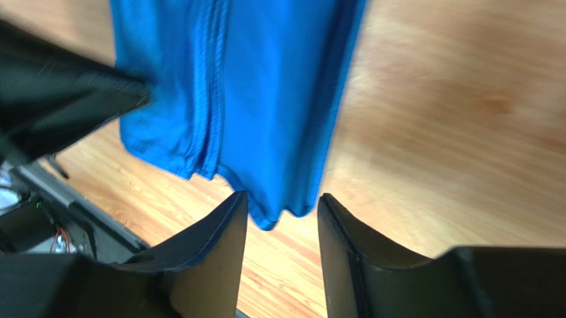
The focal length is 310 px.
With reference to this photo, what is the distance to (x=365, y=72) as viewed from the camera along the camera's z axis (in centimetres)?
14.7

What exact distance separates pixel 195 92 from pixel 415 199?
0.143 meters

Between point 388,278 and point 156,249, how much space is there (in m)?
0.061

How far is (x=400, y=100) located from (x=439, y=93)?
0.054ft

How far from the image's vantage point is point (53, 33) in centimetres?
27.2

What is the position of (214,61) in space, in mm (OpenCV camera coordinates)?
(-40, -56, 182)

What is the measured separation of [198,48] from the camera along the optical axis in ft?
0.595

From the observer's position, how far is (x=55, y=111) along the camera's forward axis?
17.6 cm

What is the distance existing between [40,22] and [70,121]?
16.0 centimetres

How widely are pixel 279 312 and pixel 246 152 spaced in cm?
15.9

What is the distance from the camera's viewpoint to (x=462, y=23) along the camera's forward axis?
4.72 inches

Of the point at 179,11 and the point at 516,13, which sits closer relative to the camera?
the point at 516,13

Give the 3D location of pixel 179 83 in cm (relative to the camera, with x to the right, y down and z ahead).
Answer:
(-6.7, -4.9, 20.3)

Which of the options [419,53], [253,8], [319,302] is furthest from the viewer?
[319,302]

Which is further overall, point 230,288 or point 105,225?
point 105,225

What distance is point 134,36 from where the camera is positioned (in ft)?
0.662

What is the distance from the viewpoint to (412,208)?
0.163m

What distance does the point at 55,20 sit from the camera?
0.261 metres

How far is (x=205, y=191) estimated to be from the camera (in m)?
0.252

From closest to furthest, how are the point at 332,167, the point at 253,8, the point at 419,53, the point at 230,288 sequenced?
1. the point at 230,288
2. the point at 419,53
3. the point at 253,8
4. the point at 332,167

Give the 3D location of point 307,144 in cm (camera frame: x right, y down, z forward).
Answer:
(1.3, -0.8, 17.2)

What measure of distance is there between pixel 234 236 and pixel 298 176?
81 mm

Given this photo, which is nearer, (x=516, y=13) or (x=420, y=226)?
(x=516, y=13)
